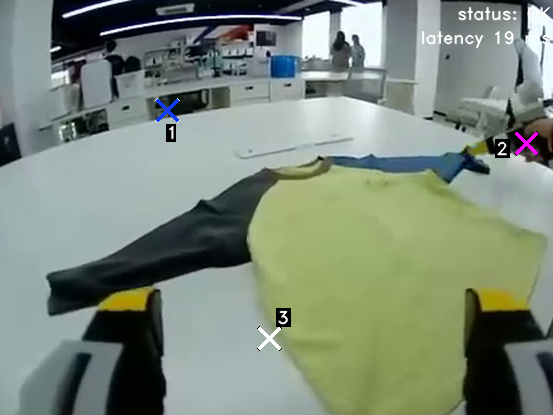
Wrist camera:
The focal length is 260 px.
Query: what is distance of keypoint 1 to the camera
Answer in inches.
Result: About 116 inches from the camera.
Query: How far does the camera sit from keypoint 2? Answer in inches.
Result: I'd estimate 12 inches.
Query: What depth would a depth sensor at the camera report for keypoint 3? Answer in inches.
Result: Keypoint 3 sits about 8 inches away.
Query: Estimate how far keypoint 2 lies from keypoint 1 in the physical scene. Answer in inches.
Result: 134 inches or so.
